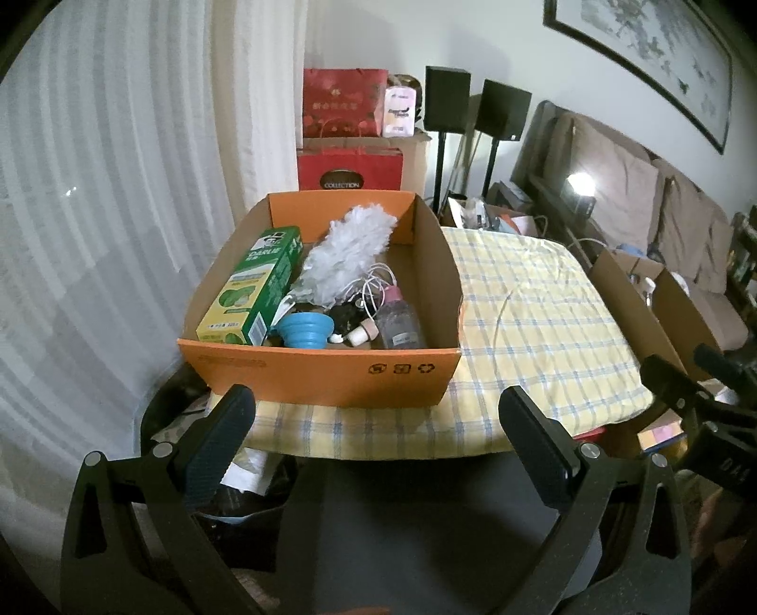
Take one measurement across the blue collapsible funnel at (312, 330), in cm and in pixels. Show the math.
True size ≈ 6.1 cm
Edges: (275, 330), (334, 330)
Size in the image = 334 − 275 = 59 px
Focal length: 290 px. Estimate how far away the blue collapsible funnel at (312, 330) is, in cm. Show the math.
Distance from the camera = focal length × true size ÷ size in the image = 290 × 6.1 ÷ 59 = 30.0 cm
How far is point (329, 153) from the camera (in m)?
0.685
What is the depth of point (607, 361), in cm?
31.7
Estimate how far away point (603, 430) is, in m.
0.261
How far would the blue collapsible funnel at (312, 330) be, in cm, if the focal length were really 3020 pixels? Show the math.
Distance from the camera = focal length × true size ÷ size in the image = 3020 × 6.1 ÷ 59 = 312.2 cm
